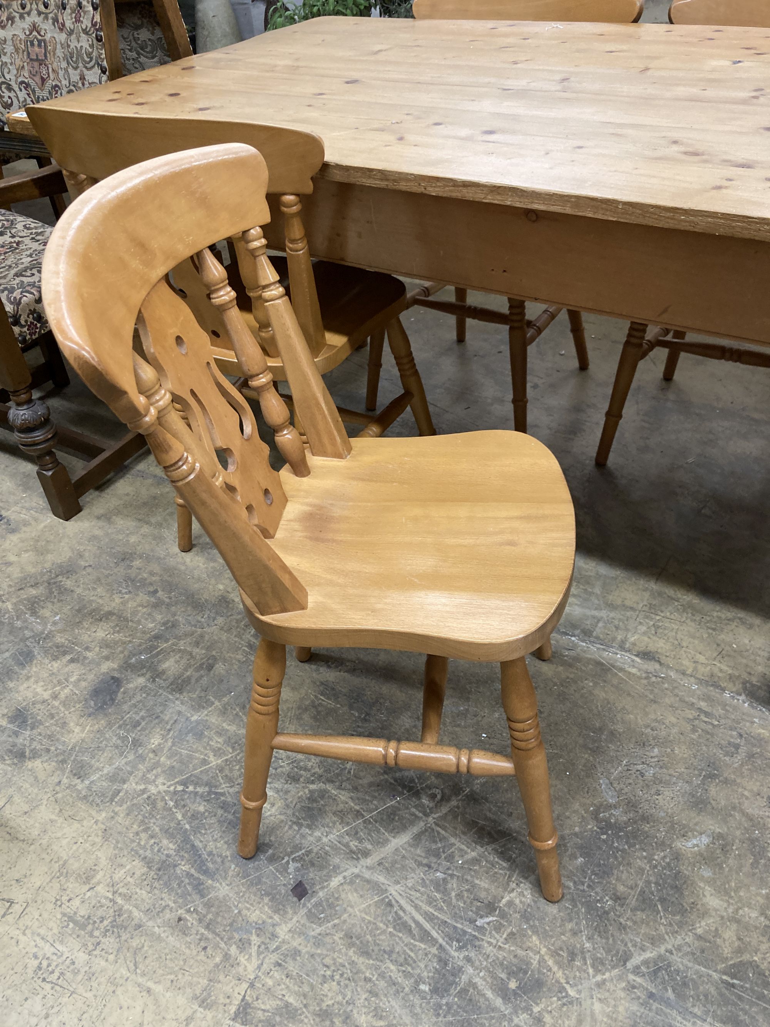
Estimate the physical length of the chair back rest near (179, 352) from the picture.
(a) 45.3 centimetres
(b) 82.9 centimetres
(a) 45.3 centimetres
